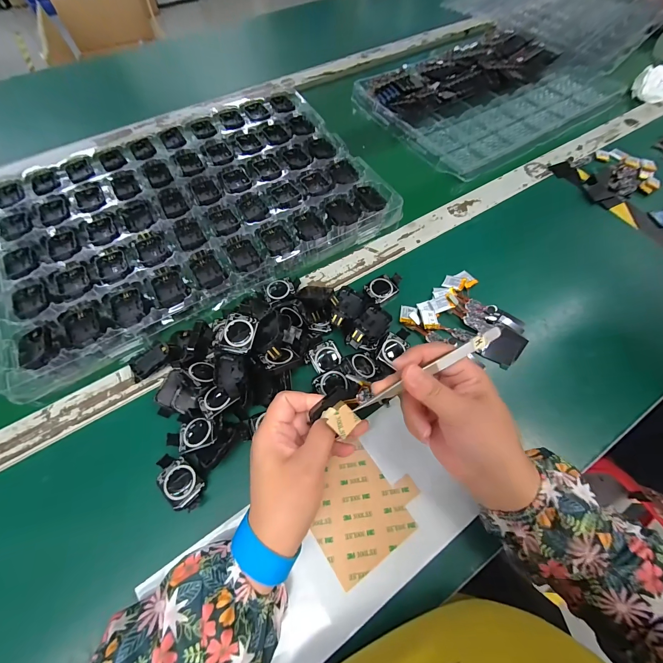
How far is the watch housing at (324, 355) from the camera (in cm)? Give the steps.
Opposite edges: (311, 364), (338, 350)
Actual size parallel to the image plane ≈ 3.3 cm
Apparent size = √((338 − 311)² + (364 − 350)²) = 30 px
Focal length ≈ 300 px
Depth = focal length × actual size / apparent size = 300 × 3.3 / 30 = 33.0 cm
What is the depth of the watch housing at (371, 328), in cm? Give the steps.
Opposite edges: (383, 309), (353, 348)
Actual size parallel to the image plane ≈ 5.4 cm
Apparent size = √((383 − 353)² + (348 − 309)²) = 49 px
Depth = focal length × actual size / apparent size = 300 × 5.4 / 49 = 33.1 cm
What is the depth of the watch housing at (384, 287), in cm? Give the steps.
Opposite edges: (369, 297), (400, 276)
Actual size parallel to the image plane ≈ 4.7 cm
Apparent size = √((400 − 369)² + (297 − 276)²) = 37 px
Depth = focal length × actual size / apparent size = 300 × 4.7 / 37 = 38.1 cm
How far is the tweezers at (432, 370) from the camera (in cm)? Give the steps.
Opposite edges: (356, 412), (500, 329)
Actual size parallel to the image plane ≈ 13.1 cm
Apparent size = √((500 − 356)² + (412 − 329)²) = 166 px
Depth = focal length × actual size / apparent size = 300 × 13.1 / 166 = 23.7 cm
